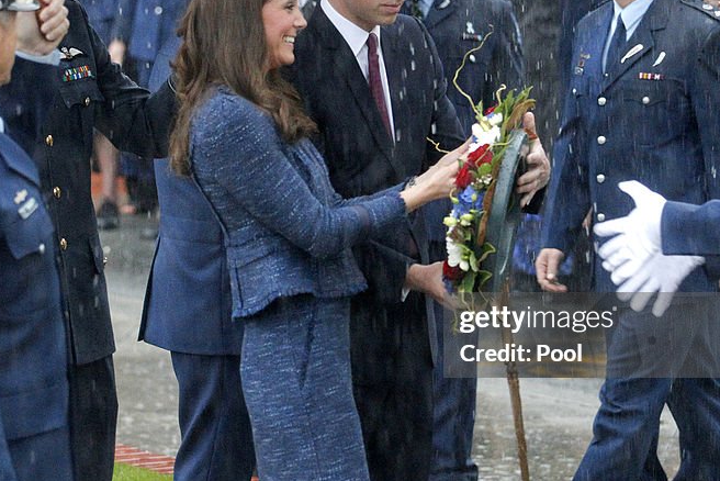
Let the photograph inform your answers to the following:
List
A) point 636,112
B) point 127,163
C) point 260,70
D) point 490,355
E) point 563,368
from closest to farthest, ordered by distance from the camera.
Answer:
point 260,70 < point 636,112 < point 490,355 < point 563,368 < point 127,163

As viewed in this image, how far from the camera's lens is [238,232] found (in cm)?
859

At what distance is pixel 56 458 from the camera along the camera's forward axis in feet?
23.6

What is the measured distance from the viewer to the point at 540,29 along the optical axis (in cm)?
1819

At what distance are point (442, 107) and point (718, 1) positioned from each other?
396 centimetres

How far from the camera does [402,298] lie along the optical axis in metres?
9.47

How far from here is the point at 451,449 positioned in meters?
12.8

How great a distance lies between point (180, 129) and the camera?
8.53 metres

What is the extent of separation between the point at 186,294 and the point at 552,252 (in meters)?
2.25

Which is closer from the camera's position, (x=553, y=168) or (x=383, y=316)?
(x=383, y=316)

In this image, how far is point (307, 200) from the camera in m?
8.35

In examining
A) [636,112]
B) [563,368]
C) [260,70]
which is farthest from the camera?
[563,368]

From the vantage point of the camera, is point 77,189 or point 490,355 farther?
point 490,355

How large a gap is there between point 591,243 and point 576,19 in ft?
3.17

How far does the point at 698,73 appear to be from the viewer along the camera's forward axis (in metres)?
11.2

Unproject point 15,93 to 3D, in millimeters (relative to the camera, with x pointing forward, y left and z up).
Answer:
(8381, 849, 362)

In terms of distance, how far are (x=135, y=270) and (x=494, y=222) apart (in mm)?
14624

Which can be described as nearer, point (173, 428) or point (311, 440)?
point (311, 440)

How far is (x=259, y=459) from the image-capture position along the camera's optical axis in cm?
870

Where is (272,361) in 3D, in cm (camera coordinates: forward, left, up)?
(860, 22, -31)

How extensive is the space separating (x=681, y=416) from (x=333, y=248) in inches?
148

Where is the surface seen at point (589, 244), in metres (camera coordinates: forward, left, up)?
(14.70, -0.99, -0.02)

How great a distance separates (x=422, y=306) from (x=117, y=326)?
10316 millimetres
